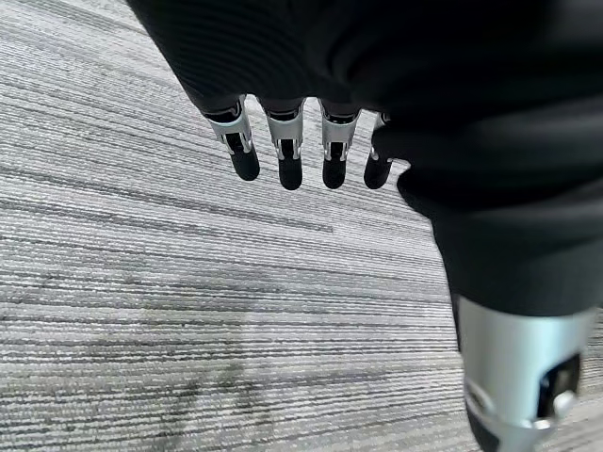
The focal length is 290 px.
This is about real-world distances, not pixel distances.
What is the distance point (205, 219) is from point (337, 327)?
0.19 metres

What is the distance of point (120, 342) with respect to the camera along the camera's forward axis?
23.8 centimetres

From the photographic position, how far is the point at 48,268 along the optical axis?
0.791 feet

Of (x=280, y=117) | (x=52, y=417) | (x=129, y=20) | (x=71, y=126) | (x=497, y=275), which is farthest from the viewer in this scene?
(x=129, y=20)

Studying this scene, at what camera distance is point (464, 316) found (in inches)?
2.82

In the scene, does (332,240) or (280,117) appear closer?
(280,117)

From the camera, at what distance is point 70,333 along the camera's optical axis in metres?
0.23

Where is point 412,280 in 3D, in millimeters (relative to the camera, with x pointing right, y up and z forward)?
(148, -53, 420)

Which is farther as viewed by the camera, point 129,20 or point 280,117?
point 129,20

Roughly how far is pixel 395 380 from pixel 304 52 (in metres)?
0.34

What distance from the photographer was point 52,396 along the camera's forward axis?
204 mm

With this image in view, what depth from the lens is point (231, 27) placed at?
0.220 ft

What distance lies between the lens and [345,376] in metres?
0.31

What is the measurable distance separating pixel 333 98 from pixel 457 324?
0.07 m

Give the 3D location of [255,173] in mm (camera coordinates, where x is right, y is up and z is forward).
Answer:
(-31, 41, 173)

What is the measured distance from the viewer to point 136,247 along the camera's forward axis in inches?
11.03

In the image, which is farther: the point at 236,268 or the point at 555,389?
the point at 236,268

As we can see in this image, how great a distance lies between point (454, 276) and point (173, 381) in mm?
247

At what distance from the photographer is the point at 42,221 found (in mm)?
257

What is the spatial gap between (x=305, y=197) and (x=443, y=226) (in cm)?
35.3

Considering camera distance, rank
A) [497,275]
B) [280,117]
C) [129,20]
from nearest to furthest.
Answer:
[497,275] < [280,117] < [129,20]

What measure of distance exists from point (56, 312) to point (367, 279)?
12.43 inches

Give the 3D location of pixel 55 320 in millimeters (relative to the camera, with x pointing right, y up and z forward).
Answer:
(-194, -60, 226)
